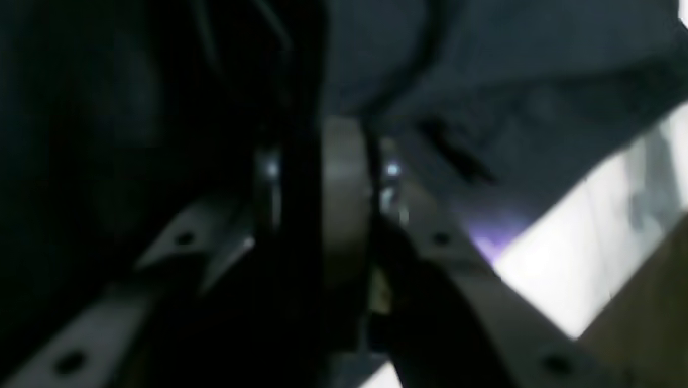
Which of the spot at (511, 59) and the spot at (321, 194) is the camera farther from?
The spot at (511, 59)

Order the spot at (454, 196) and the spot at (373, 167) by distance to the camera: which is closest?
The spot at (373, 167)

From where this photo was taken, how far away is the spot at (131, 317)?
7.0 cm

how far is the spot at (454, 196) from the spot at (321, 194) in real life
12.7 cm

